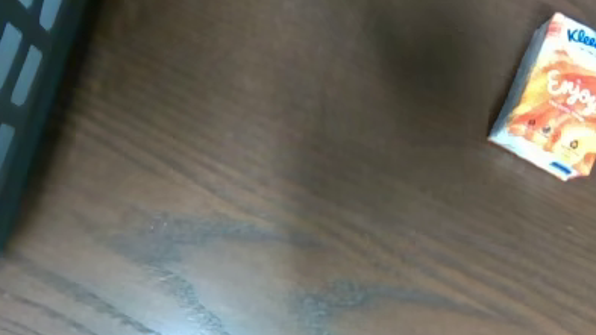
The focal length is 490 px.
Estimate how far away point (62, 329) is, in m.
0.254
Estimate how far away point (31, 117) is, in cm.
23.0
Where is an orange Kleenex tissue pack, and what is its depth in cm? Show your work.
Location: (555, 117)
Endpoints: (535, 164), (594, 30)
Apparent size = sqrt((594 - 535)**2 + (164 - 30)**2) = 146 px
True size ~ 7.5 cm
Distance from the camera = focal length * true size / apparent size = 490 * 7.5 / 146 = 25.2 cm
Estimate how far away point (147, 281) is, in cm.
25.9
